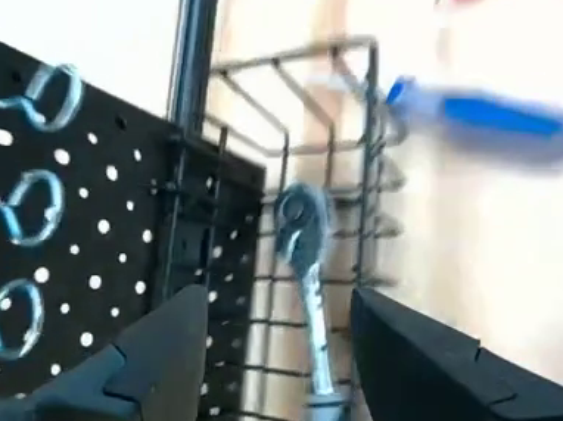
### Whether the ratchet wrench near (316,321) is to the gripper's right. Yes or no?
Yes.

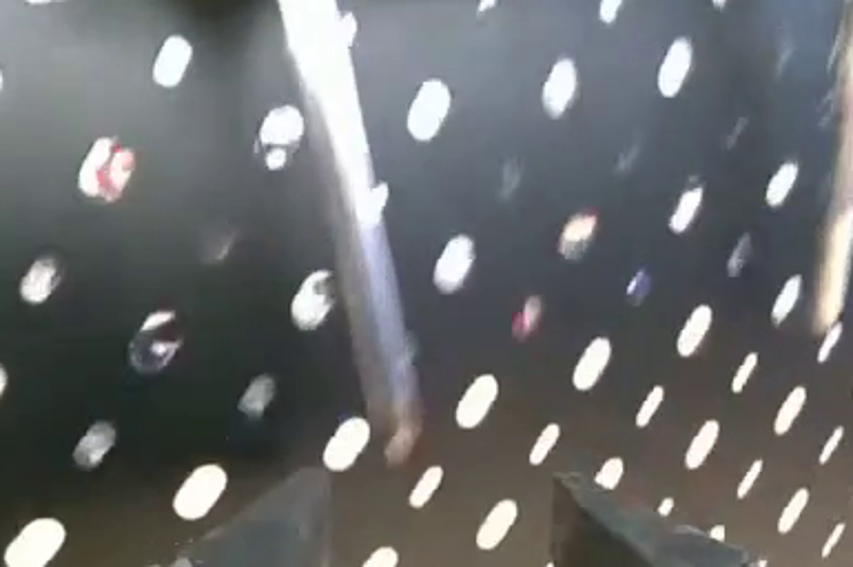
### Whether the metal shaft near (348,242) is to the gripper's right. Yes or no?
No.

